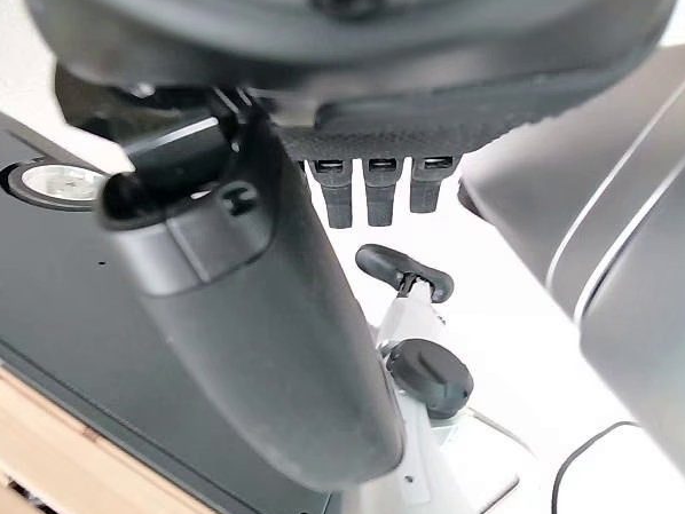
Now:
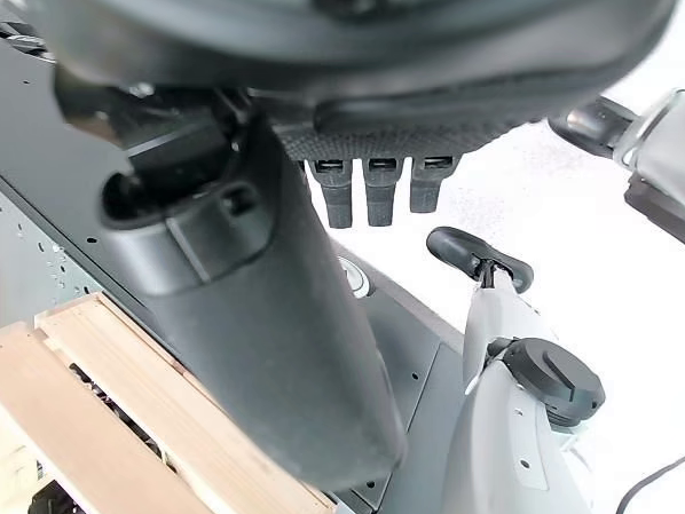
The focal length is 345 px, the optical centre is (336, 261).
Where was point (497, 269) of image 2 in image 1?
[418, 281]
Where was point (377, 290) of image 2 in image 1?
hidden
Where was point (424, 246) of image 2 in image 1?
[354, 263]
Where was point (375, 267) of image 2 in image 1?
hidden
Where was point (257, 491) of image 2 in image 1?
out of view
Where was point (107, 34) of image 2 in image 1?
on the gripper
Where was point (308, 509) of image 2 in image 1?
out of view
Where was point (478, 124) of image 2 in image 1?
on the gripper
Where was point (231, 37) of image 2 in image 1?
on the gripper
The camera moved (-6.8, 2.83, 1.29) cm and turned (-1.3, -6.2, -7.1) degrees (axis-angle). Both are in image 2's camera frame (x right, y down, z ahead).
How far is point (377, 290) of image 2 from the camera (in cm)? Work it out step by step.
Match in image 1: hidden, so can't triangulate
Estimated depth ≈ 69.2 cm
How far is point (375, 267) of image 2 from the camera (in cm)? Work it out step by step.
Match in image 1: hidden, so can't triangulate
Estimated depth ≈ 72.5 cm
